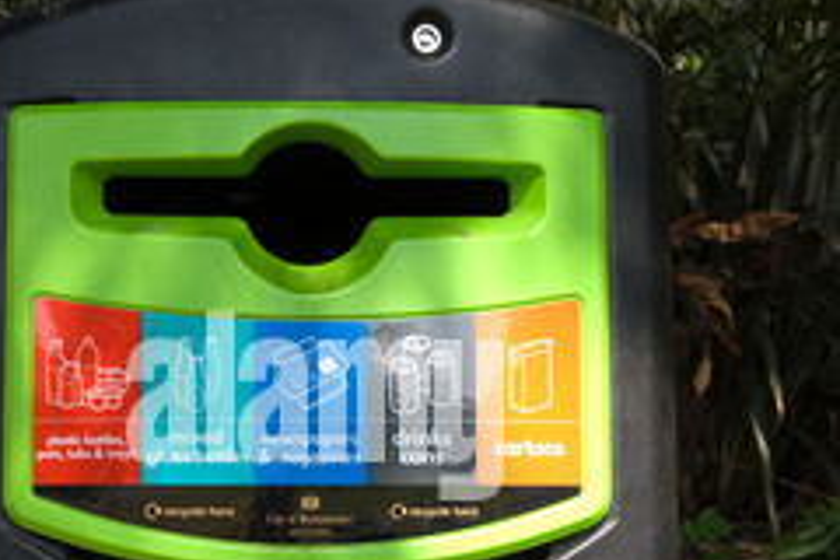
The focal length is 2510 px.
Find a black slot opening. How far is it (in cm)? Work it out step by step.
Location: (306, 201)
Opposite edges: (106, 201), (509, 201)
Span in the image = 509 - 106 = 403 px
Actual span ~ 32.5 cm
Distance from the camera = focal length * actual span / span in the image = 2510 * 32.5 / 403 = 202.4 cm
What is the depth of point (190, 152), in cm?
194.3
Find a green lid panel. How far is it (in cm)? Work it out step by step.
Location: (306, 355)
Opposite edges: (12, 341), (607, 341)
Span in the image = 607 - 12 = 595 px
Actual span ~ 46.2 cm
Distance from the camera = focal length * actual span / span in the image = 2510 * 46.2 / 595 = 194.9 cm
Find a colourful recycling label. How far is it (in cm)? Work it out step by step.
Location: (306, 418)
Opposite edges: (33, 425), (579, 418)
Span in the image = sqrt((579 - 33)**2 + (425 - 418)**2) = 546 px
Actual span ~ 42.3 cm
Distance from the camera = focal length * actual span / span in the image = 2510 * 42.3 / 546 = 194.5 cm
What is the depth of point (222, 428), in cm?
194.0
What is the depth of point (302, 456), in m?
1.939
